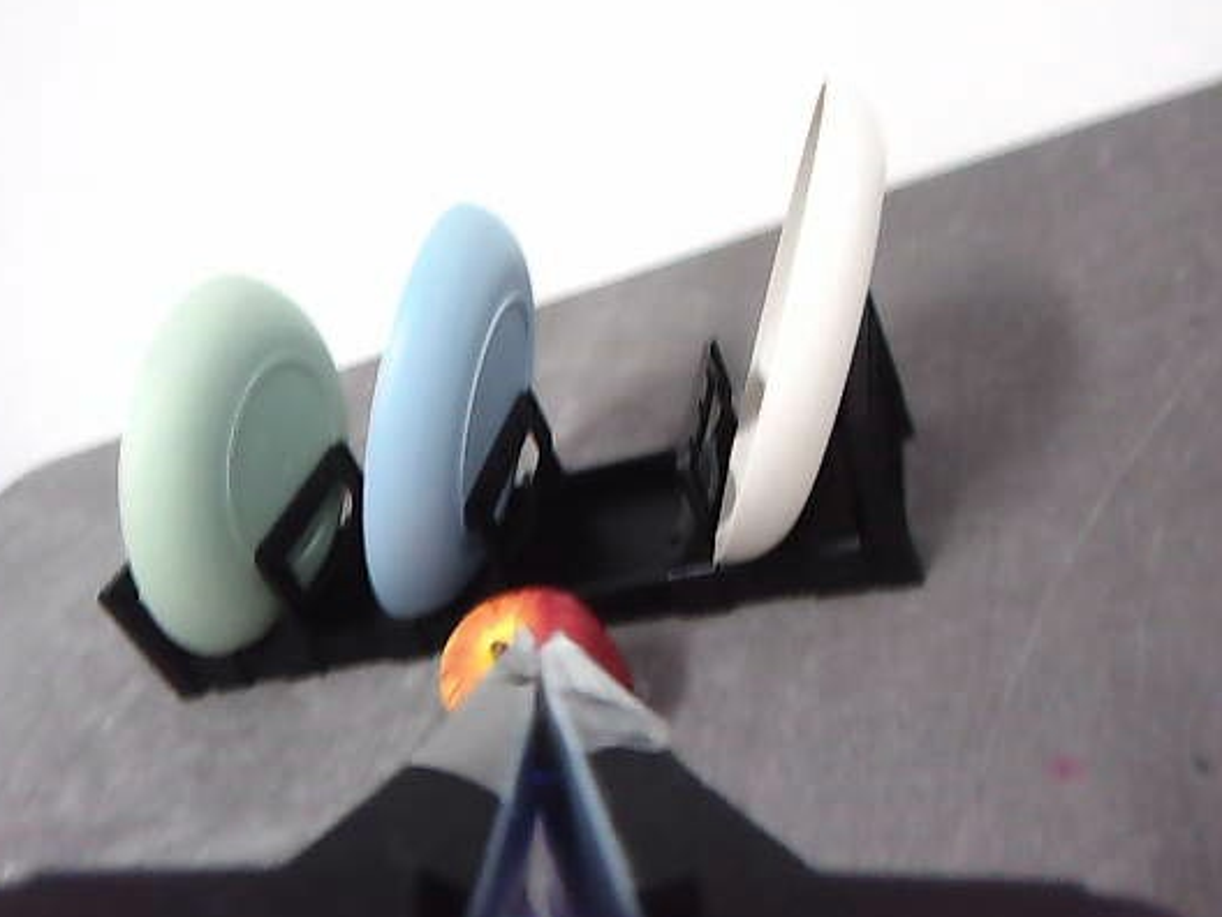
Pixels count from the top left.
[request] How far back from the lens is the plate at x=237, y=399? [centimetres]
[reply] ~49.3cm
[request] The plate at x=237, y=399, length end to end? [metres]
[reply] ~0.174m
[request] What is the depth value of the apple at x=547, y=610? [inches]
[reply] ~15.4in
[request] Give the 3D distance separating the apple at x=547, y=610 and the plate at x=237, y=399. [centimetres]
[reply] ~19.8cm
